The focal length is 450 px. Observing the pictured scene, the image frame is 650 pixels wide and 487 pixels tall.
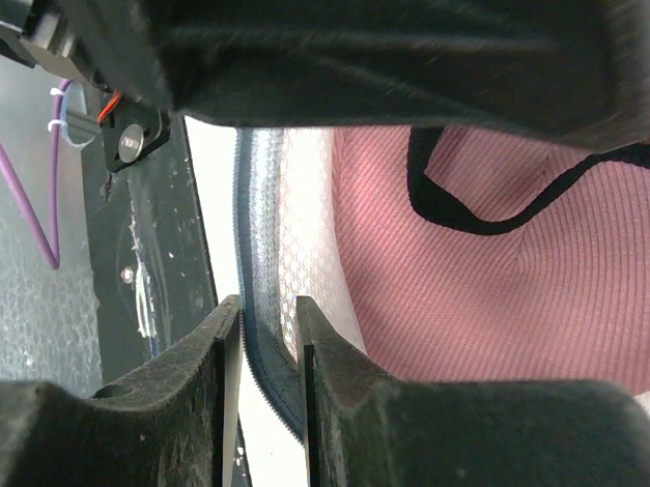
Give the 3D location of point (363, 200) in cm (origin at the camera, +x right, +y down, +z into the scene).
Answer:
(1.5, -1.8, 18.6)

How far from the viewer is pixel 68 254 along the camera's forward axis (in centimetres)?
37.0

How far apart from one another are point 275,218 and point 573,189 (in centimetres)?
10.9

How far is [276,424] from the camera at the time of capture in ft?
0.788

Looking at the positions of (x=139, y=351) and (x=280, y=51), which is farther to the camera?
(x=139, y=351)

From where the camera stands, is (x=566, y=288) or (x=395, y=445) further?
(x=566, y=288)

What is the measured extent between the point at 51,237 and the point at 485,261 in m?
0.379

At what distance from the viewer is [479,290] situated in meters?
0.170

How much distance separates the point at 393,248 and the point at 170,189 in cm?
19.4

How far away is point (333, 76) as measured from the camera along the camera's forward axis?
6.1 cm

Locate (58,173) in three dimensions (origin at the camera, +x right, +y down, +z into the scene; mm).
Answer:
(-249, -65, 399)

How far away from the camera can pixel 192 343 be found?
9.8 centimetres

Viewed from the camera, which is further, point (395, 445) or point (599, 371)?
point (599, 371)

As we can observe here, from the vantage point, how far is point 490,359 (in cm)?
16.6

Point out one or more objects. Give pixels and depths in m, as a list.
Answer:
- laundry bag [255,234]: 0.125 m
- pink ribbed bra [488,265]: 0.171 m
- black strap [468,219]: 0.176 m

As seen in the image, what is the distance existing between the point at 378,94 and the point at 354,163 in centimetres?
12.5

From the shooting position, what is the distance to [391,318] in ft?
0.581

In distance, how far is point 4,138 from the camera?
1.582 ft
